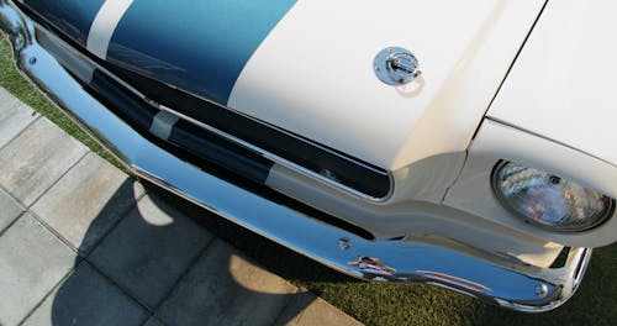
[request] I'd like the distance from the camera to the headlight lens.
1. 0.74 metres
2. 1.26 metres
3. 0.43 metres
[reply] 2.
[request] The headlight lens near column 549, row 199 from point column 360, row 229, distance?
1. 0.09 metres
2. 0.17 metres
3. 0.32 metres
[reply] 3.
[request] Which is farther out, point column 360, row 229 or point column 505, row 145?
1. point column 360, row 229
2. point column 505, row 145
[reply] 1.
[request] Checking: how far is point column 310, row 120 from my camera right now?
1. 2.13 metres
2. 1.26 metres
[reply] 2.
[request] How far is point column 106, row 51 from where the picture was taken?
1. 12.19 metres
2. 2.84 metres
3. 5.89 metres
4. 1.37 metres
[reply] 4.
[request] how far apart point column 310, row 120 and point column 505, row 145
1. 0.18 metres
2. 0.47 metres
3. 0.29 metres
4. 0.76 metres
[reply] 3.
